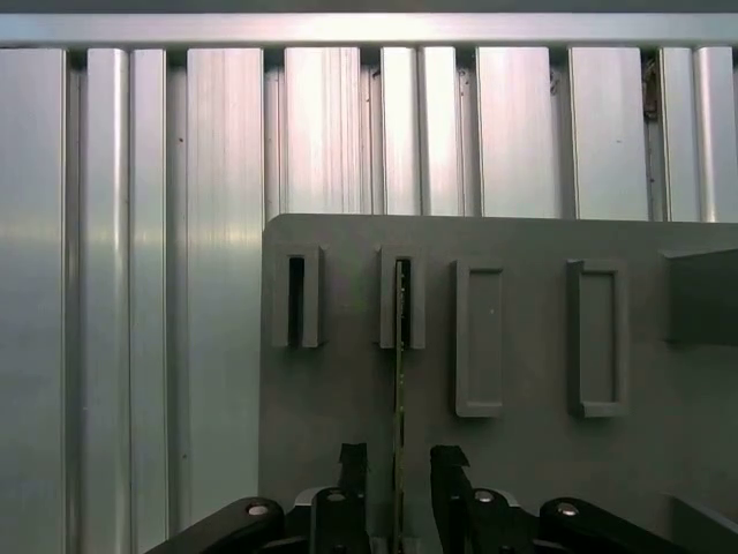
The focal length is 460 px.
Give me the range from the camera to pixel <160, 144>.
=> The depth is 7.3 in.
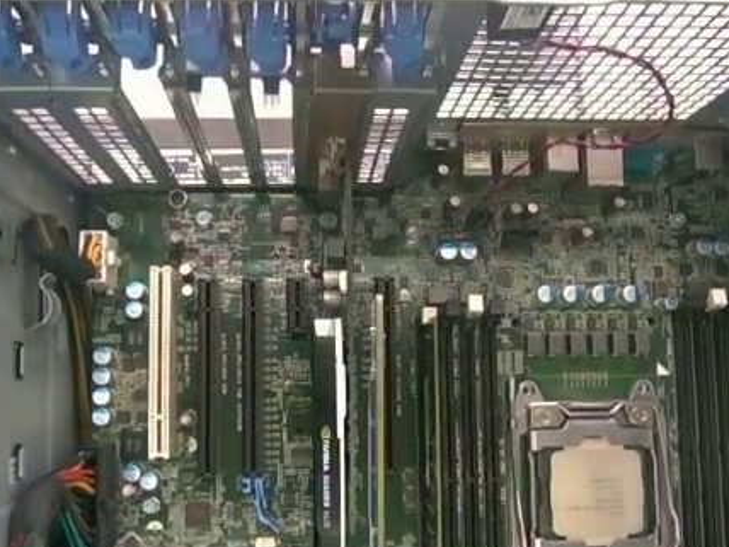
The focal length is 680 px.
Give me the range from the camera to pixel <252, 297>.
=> The depth is 12.2 in.
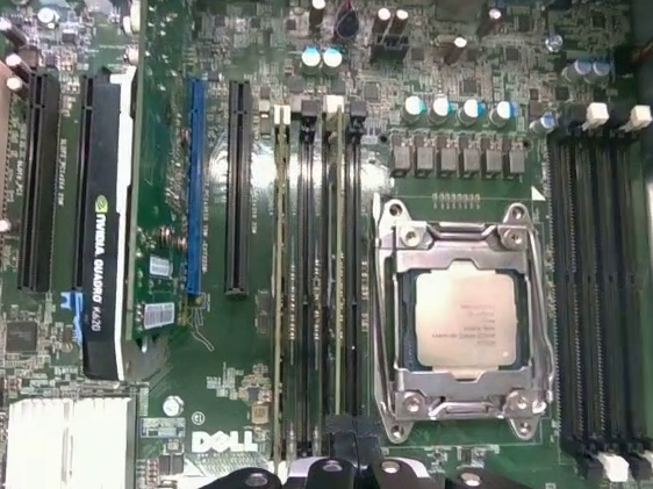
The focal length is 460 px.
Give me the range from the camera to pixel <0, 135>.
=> The depth is 7.3 in.
